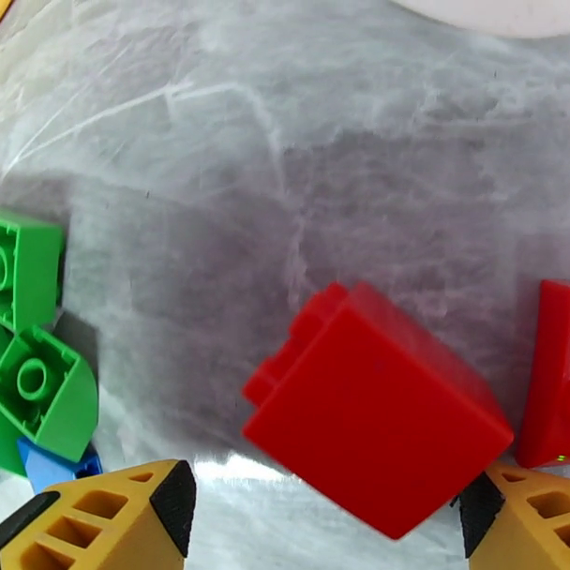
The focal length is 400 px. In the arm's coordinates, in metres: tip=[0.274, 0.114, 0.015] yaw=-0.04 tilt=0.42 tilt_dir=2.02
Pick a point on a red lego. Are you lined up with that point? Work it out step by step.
Red lego: at (371, 412)
Spot straight below the gripper: (338, 466)
Error right in the picture ~ 0.011 m
Error up in the picture ~ 0.031 m
Picture right, in the arm's axes = (cos(yaw), sin(yaw)) = (cos(-0.04), sin(-0.04)) = (0.999, -0.040)
Picture up, in the arm's axes = (-sin(yaw), cos(yaw)) = (0.040, 0.999)
Move = error right * picture right + error up * picture up = 0.011 * (0.999, -0.040) + 0.031 * (0.040, 0.999) = (0.012, 0.031) m
Goal = tip + move = (0.274, 0.114) + (0.012, 0.031) = (0.286, 0.145) m
Distance to move = sqrt(0.012**2 + 0.031**2) = 0.033 m
Lined up (within 0.02 m)? 0.033 >= 0.02, so no
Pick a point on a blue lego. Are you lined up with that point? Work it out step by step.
Blue lego: at (46, 470)
Spot straight below the gripper: (338, 466)
Error right in the picture ~ -0.107 m
Error up in the picture ~ -0.019 m
Picture right, in the arm's axes = (cos(yaw), sin(yaw)) = (cos(-0.04), sin(-0.04)) = (0.999, -0.040)
Picture up, in the arm's axes = (-sin(yaw), cos(yaw)) = (0.040, 0.999)
Move = error right * picture right + error up * picture up = -0.107 * (0.999, -0.040) + (-0.019) * (0.040, 0.999) = (-0.108, -0.015) m
Goal = tip + move = (0.274, 0.114) + (-0.108, -0.015) = (0.166, 0.099) m
Distance to move = sqrt((-0.108)**2 + (-0.015)**2) = 0.109 m
Lined up (within 0.02 m)? 0.109 >= 0.02, so no
